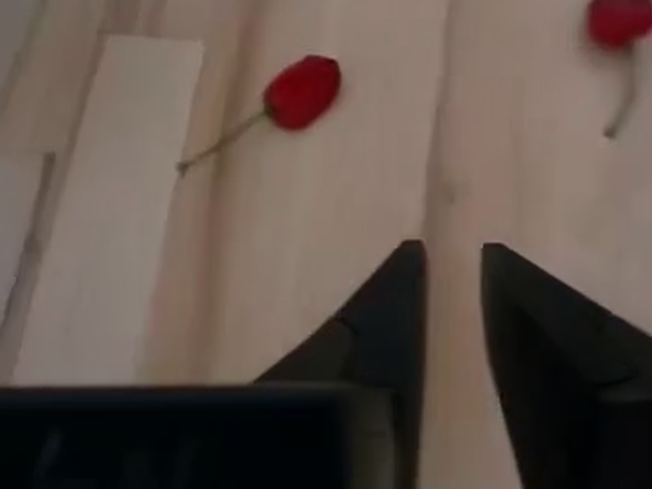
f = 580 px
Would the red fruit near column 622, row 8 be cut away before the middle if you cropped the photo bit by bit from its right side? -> yes
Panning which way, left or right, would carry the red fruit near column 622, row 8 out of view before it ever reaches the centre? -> left
